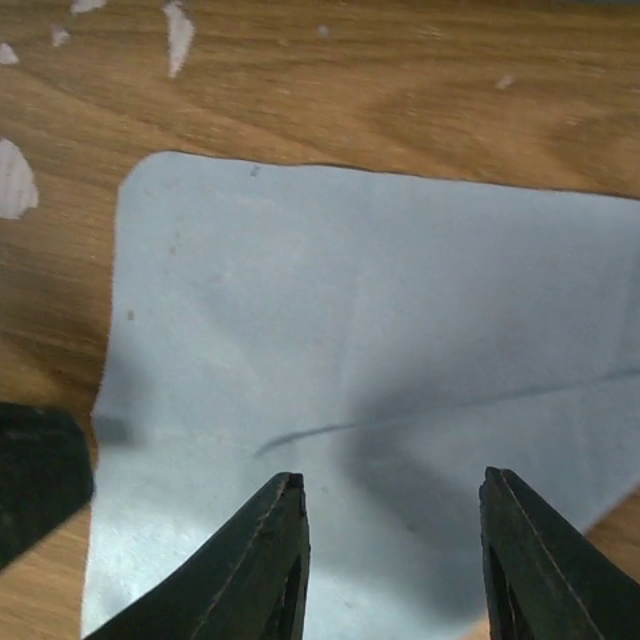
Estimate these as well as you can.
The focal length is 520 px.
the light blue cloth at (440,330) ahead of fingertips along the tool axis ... 24 millimetres.
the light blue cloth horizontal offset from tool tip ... Right: 10 millimetres.
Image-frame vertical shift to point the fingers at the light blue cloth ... Up.
